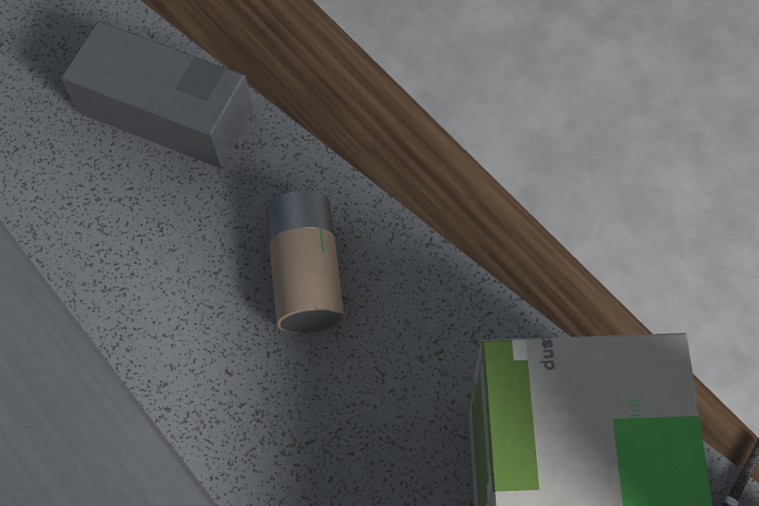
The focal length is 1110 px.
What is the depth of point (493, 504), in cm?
33.2
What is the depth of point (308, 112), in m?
0.478
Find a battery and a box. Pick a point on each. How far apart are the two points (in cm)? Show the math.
Battery: at (303, 262), depth ≈ 42.0 cm
Box: at (159, 93), depth ≈ 44.7 cm
Offset across the image ≈ 9.1 cm
Depth offset = 44.7 − 42.0 = 2.7 cm
Distance = √(offset across the image² + depth offset²) = √(9.1² + 2.7²) = 9.5 cm
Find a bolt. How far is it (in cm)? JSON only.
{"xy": [742, 478], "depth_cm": 40.5}
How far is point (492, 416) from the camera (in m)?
0.342
